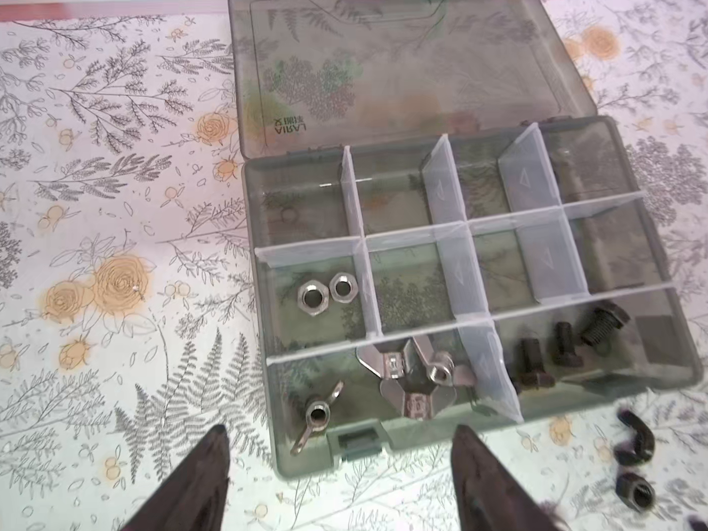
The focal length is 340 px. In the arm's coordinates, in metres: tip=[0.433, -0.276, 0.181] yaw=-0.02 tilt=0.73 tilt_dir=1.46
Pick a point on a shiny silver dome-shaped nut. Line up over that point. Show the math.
Shiny silver dome-shaped nut: at (313, 293)
Going straight down, the gripper lands at: (320, 382)
Offset right in the picture ~ -0.007 m
Offset up in the picture ~ 0.063 m
Picture right, in the arm's axes = (cos(yaw), sin(yaw)) = (cos(-0.02), sin(-0.02)) = (1.000, -0.020)
Picture up, in the arm's axes = (-sin(yaw), cos(yaw)) = (0.020, 1.000)
Move = offset right * picture right + offset up * picture up = -0.007 * (1.000, -0.020) + 0.063 * (0.020, 1.000) = (-0.006, 0.063) m
New position = tip + move = (0.433, -0.276) + (-0.006, 0.063) = (0.427, -0.213) m
Distance to move = sqrt((-0.006)**2 + 0.063**2) = 0.063 m
Lined up before the move (within 0.02 m)? 0.063 >= 0.02, so no
